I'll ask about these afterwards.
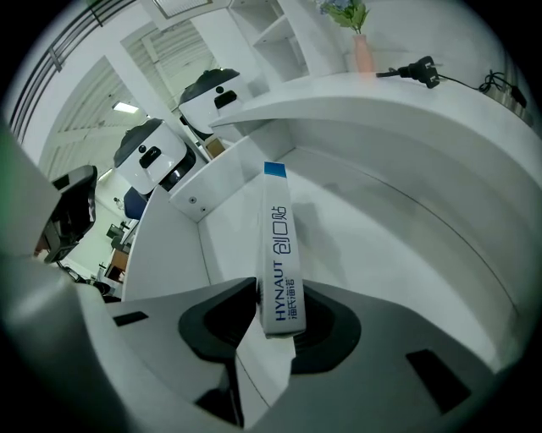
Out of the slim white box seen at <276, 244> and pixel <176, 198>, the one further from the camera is pixel <176, 198>.
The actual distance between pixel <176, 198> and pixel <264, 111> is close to 21.6 centimetres.
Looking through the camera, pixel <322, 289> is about 7.6 centimetres away.
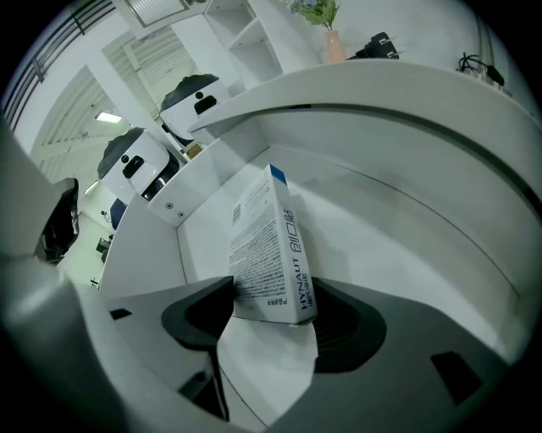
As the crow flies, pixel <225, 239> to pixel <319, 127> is 20.5 centimetres.
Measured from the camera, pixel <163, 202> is 20.8 centimetres away.
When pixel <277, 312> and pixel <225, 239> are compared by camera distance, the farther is pixel <225, 239>.
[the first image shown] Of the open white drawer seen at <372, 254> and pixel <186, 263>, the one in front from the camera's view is the open white drawer seen at <372, 254>.
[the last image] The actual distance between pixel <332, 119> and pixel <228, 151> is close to 20.0 centimetres.
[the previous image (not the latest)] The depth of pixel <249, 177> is 26.8 centimetres.
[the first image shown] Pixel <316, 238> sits 14.9 centimetres from the camera.
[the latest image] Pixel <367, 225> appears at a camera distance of 11.6 centimetres.
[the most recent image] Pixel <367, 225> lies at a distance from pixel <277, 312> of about 12.0 centimetres.
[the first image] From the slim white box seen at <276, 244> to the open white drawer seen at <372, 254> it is 10.8 centimetres.
